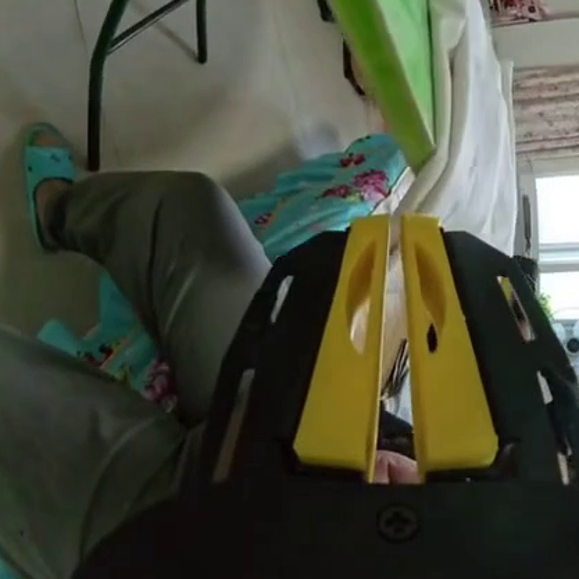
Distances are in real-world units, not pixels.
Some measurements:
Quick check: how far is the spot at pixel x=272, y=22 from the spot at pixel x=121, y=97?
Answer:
That's roughly 0.758 metres.
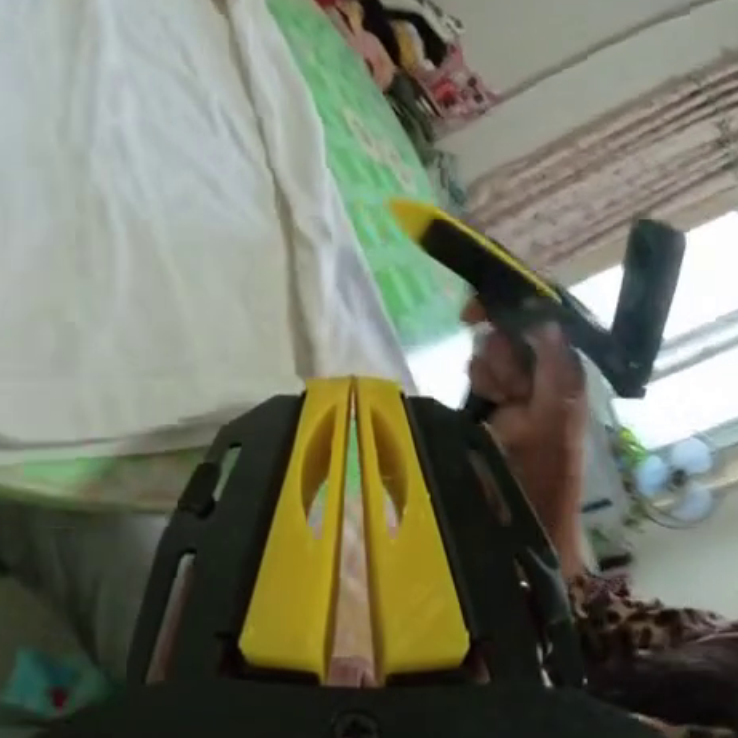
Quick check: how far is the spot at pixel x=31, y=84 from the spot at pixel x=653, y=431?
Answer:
That's roughly 3.469 metres.
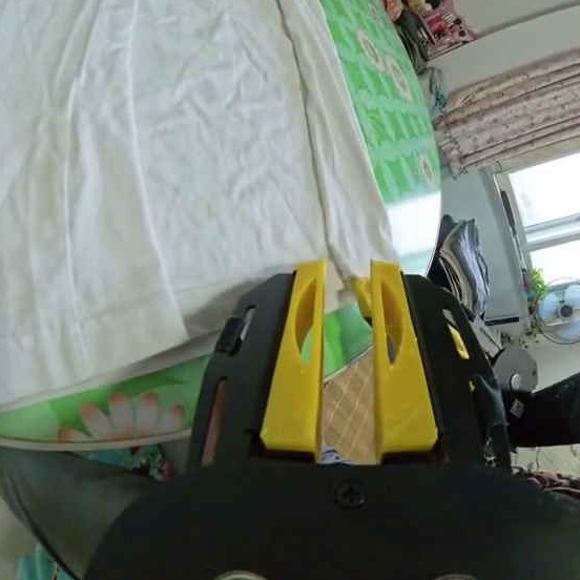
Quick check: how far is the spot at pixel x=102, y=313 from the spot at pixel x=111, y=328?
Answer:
That's roughly 0.008 metres.
